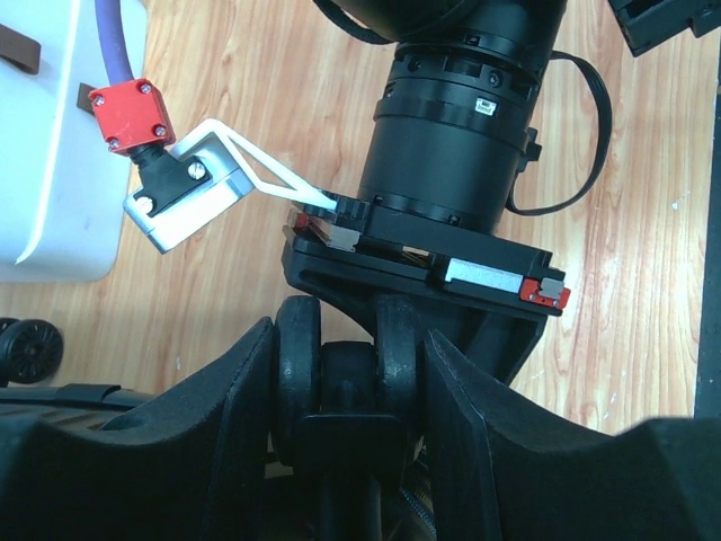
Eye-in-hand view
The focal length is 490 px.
Ranking the surface at (35, 275) and the surface at (595, 25) by depth, the farther comes out as the surface at (35, 275).
Of the surface at (391, 455) and the surface at (229, 450), the shallower in depth is the surface at (229, 450).
From where the picture was taken, the surface at (158, 194) is about 0.159m away.
The z-distance from the camera to the surface at (596, 138) is 0.326m.
The scene depth at the surface at (630, 408) is 0.291m.
